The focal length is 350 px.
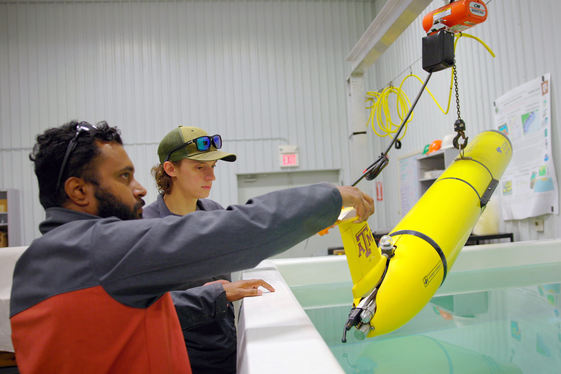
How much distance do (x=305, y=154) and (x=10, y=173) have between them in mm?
4779

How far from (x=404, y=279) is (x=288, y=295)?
417mm

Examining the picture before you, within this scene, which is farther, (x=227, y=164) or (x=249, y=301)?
(x=227, y=164)

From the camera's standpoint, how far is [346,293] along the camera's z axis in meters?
1.95

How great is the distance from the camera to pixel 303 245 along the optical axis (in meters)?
5.95

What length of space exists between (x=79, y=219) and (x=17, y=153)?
20.5ft

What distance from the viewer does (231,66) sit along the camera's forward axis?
5938 mm

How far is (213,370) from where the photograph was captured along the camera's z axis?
1.06 m

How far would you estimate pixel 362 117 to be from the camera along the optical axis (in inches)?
97.4

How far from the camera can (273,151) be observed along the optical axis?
5.95 metres

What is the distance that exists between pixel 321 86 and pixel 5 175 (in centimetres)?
536

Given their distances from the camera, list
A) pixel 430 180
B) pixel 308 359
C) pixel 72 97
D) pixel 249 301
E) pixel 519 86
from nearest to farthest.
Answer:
pixel 308 359 → pixel 249 301 → pixel 519 86 → pixel 430 180 → pixel 72 97

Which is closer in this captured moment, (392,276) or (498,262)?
(392,276)

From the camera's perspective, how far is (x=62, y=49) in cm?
569

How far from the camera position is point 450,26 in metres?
1.42

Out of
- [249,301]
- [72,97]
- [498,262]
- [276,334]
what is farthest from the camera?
[72,97]

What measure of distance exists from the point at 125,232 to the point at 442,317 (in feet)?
5.21

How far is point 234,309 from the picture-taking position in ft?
4.73

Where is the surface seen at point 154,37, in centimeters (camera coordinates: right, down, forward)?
(-212, -251, 582)

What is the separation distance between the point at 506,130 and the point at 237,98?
4056 mm

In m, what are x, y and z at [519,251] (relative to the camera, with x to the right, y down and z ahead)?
(1.49, 0.40, 2.18)

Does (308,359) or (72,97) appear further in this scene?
(72,97)

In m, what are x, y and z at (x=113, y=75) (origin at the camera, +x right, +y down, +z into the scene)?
(-2.78, -1.85, 5.74)
